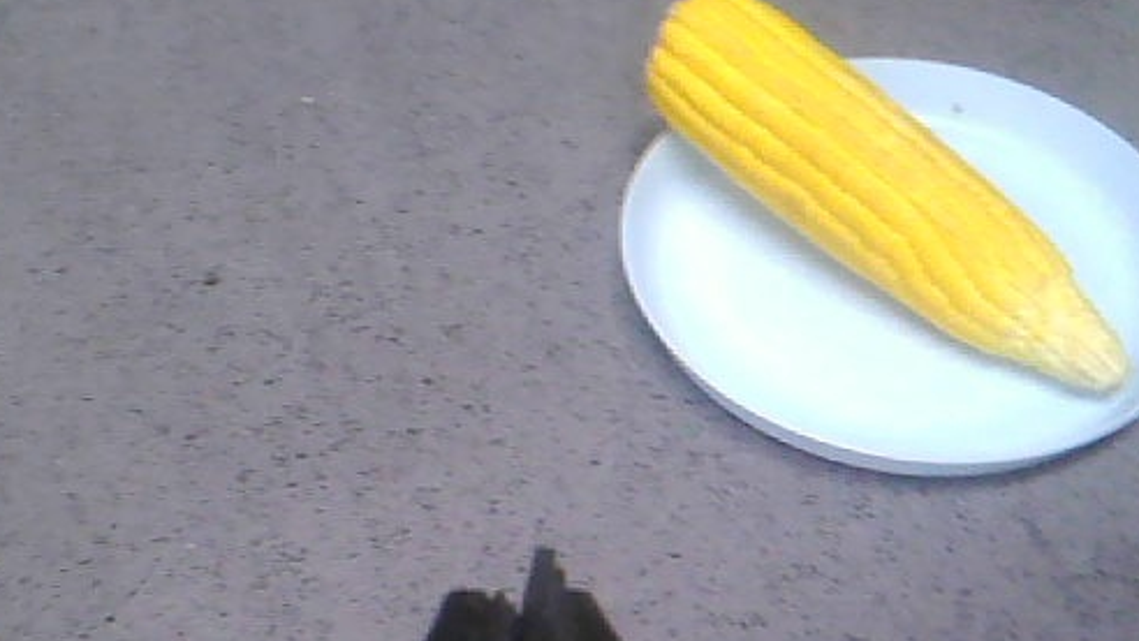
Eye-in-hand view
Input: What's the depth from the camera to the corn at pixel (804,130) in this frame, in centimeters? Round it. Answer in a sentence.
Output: From the viewpoint of this photo, the corn at pixel (804,130) is 36 centimeters away.
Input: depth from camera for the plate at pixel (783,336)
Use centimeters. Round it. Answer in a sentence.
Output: Looking through the camera, the plate at pixel (783,336) is about 37 centimeters away.
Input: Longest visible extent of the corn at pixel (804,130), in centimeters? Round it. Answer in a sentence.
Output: Tip to tip, the corn at pixel (804,130) measures about 18 centimeters.
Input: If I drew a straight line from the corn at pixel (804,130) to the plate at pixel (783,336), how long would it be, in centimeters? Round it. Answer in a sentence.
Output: As the crow flies, the corn at pixel (804,130) to the plate at pixel (783,336) is 7 centimeters.
